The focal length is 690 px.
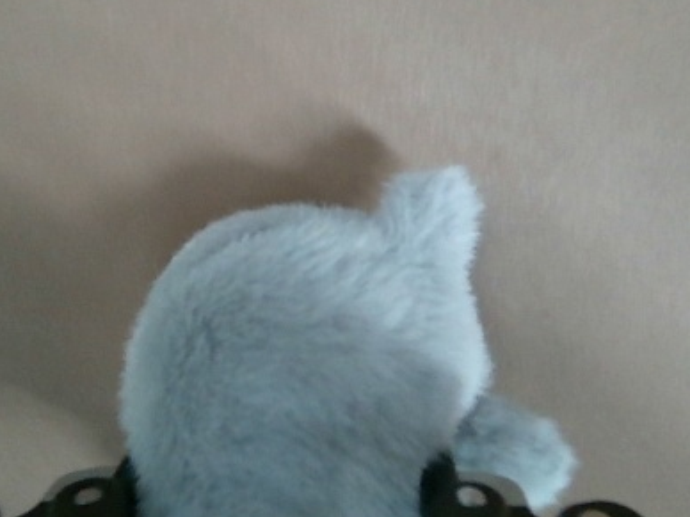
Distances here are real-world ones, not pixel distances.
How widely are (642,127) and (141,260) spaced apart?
12.6 centimetres

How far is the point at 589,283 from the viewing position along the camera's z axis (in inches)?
7.18

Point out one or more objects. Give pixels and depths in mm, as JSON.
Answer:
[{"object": "grey plush toy", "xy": [299, 391], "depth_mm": 126}]

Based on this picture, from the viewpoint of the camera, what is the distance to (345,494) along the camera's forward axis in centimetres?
12.5

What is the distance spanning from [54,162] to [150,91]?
26mm

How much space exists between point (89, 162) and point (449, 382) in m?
0.088

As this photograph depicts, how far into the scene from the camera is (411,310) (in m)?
0.133

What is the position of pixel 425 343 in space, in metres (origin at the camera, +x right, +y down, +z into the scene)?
(0.015, 0.016, 0.134)

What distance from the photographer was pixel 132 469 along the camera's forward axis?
0.130 m

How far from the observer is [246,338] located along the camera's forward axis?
0.413 feet

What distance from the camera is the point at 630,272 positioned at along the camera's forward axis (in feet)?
0.604

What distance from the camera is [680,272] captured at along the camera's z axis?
187 millimetres

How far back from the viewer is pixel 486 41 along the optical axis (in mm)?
154

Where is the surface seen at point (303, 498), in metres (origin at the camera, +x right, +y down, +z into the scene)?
(-0.007, 0.041, 0.123)

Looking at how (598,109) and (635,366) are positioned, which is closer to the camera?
(598,109)

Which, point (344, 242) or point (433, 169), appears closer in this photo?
point (344, 242)

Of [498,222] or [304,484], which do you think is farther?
[498,222]

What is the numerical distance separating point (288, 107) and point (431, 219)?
41 mm
